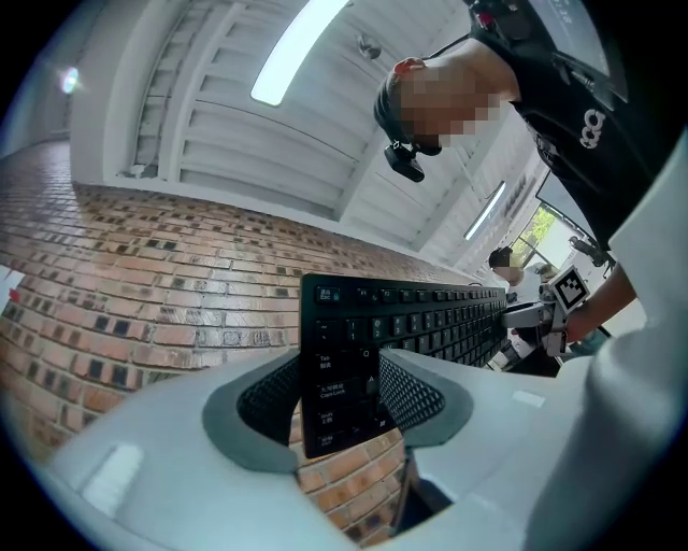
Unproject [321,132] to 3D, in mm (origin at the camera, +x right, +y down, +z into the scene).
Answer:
(-179, -1196, 1142)

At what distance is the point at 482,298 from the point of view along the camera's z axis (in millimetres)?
158

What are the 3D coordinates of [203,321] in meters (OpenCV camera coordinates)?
(-0.381, 0.135, 0.356)

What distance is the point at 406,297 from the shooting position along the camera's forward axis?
118mm

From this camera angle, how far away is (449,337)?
0.13 m

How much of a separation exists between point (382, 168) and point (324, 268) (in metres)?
1.42

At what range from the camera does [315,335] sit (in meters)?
0.10

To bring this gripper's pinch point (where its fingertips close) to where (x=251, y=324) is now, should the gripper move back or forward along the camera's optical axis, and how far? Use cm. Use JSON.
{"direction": "forward", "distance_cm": 32.0}

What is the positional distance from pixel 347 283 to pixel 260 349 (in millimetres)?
415

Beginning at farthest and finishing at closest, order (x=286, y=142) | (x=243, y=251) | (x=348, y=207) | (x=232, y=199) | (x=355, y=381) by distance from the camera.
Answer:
1. (x=348, y=207)
2. (x=286, y=142)
3. (x=232, y=199)
4. (x=243, y=251)
5. (x=355, y=381)

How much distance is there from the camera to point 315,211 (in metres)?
1.64

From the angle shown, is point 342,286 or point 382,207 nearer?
point 342,286

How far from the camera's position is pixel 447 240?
9.866 ft

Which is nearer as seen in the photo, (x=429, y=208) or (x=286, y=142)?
(x=286, y=142)

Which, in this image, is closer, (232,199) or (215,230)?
(215,230)

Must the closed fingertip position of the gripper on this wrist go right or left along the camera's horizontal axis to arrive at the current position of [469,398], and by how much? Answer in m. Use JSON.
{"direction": "right", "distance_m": 0.035}

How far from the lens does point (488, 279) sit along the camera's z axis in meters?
4.87

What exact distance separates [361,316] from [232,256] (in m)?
0.68

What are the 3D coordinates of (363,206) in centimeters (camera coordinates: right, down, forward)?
(24.6, -77.5, 182.2)

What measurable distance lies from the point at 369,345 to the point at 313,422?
62 millimetres

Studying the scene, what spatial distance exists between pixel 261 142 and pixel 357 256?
1.21 meters

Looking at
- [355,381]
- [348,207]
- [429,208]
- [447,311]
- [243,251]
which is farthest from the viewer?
[429,208]

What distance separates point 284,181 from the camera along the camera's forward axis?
131.9cm

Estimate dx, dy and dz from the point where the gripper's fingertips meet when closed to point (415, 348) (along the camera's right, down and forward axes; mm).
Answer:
(49, 6, 4)

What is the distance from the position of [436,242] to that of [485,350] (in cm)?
330.5

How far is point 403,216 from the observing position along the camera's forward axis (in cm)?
215.8

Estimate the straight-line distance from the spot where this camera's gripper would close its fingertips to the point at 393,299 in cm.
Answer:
4.4
